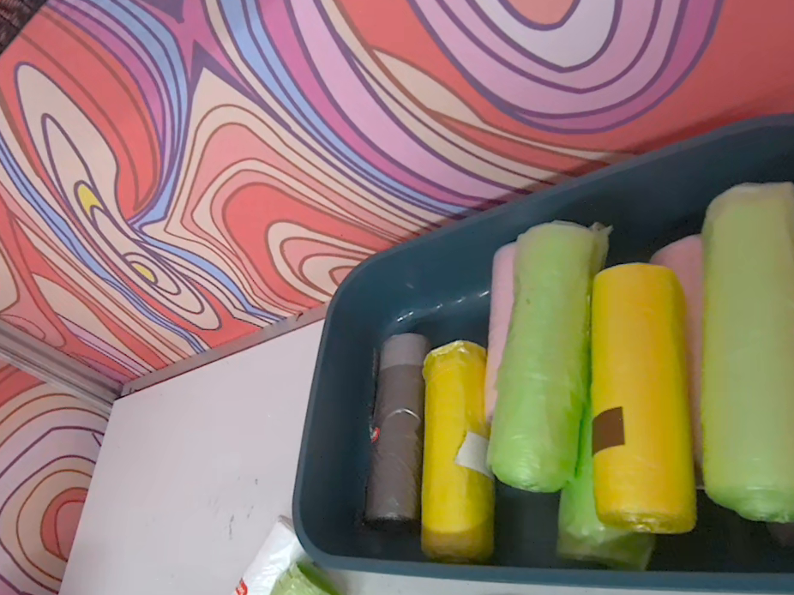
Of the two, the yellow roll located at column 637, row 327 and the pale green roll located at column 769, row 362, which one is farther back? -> the yellow roll
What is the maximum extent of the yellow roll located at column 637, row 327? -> 13.6 cm
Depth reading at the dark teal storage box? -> 51.0 cm
